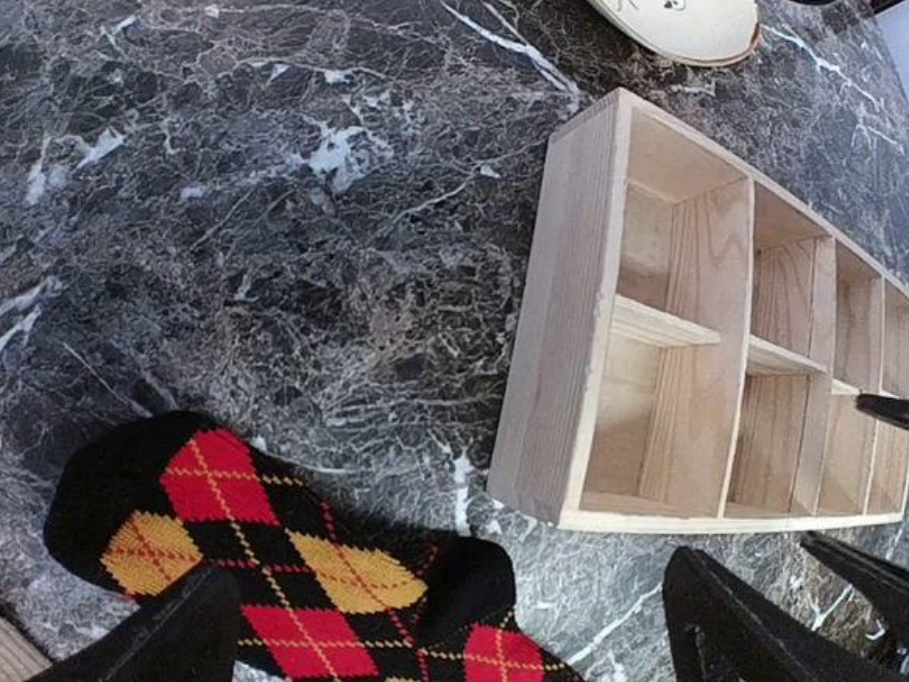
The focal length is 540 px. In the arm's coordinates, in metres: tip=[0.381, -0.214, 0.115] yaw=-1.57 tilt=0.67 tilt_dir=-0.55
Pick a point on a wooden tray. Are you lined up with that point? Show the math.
Wooden tray: at (705, 330)
Going straight down, the gripper lands at: (345, 494)
Gap right in the image ≈ 0.137 m
Gap up in the image ≈ 0.058 m
Image right, in the arm's axes = (cos(yaw), sin(yaw)) = (cos(-1.57), sin(-1.57)) = (0.001, -1.000)
Image up, in the arm's axes = (-sin(yaw), cos(yaw)) = (1.000, 0.001)
Move = gap right · image right + gap up · image up = 0.137 · (0.001, -1.000) + 0.058 · (1.000, 0.001) = (0.058, -0.137) m
Goal = tip + move = (0.381, -0.214) + (0.058, -0.137) = (0.439, -0.351) m
Distance to move = √(0.058² + (-0.137)²) = 0.149 m
Lined up (within 0.02 m)? 0.149 ≥ 0.02, so no
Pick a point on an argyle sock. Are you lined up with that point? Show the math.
Argyle sock: at (164, 495)
Going straight down, the gripper lands at: (345, 494)
Gap right in the image ≈ -0.064 m
Gap up in the image ≈ 0.002 m
Image right, in the arm's axes = (cos(yaw), sin(yaw)) = (cos(-1.57), sin(-1.57)) = (0.001, -1.000)
Image up, in the arm's axes = (-sin(yaw), cos(yaw)) = (1.000, 0.001)
Move = gap right · image right + gap up · image up = -0.064 · (0.001, -1.000) + 0.002 · (1.000, 0.001) = (0.002, 0.064) m
Goal = tip + move = (0.381, -0.214) + (0.002, 0.064) = (0.383, -0.150) m
Distance to move = √(0.002² + 0.064²) = 0.064 m
Lined up (within 0.02 m)? 0.064 ≥ 0.02, so no
